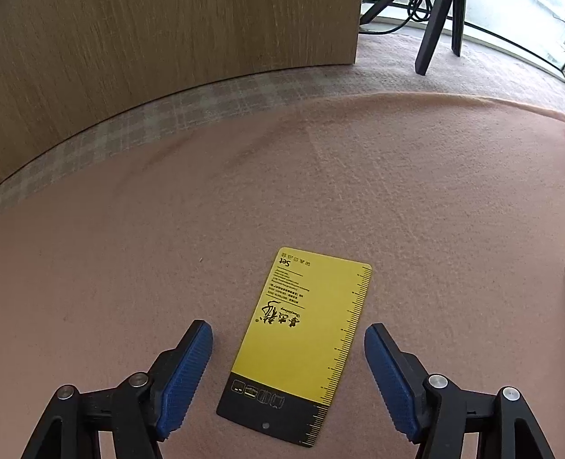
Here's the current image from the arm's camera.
When you look at this photo, can you tell me which of the two, the point at column 306, row 28 or the point at column 419, row 324, is positioned farther away from the camera that took it? -> point at column 306, row 28
How far is the point at column 466, row 435 from the point at column 112, row 139, in inches? -> 12.5
the depth at the point at column 112, row 139, in inches? -> 7.1
How far does the camera sit from the point at column 396, row 122, in inches? -> 7.4
Which of these is closer to the viewer: the point at column 466, row 435 or the point at column 65, row 175? -> point at column 466, row 435
does the point at column 324, row 406 sit further than 2 in away from the lens -> yes
